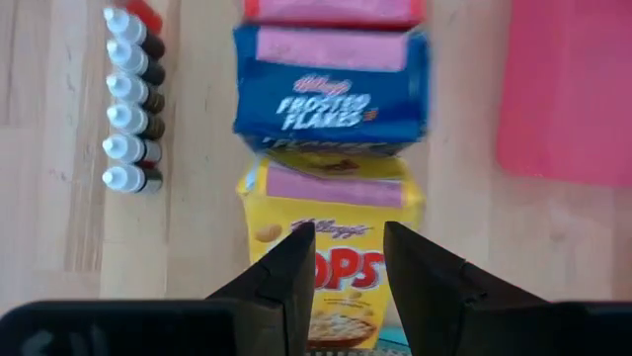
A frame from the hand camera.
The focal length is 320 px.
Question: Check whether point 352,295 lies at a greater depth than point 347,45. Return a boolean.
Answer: true

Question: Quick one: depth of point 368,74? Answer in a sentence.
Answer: The camera's distance to point 368,74 comes out to 0.117 metres.

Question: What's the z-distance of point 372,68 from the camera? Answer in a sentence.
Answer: Looking through the camera, point 372,68 is about 0.118 metres away.

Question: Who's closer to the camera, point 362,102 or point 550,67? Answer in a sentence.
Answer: In the comparison between point 362,102 and point 550,67, the closer to the camera is point 362,102.

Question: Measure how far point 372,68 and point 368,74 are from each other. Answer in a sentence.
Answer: distance from point 372,68 to point 368,74 is roughly 0.003 metres

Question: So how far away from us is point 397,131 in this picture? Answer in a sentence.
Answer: Looking through the camera, point 397,131 is about 0.114 metres away.

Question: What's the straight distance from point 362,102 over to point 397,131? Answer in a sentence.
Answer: Point 362,102 and point 397,131 are 0.016 metres apart.

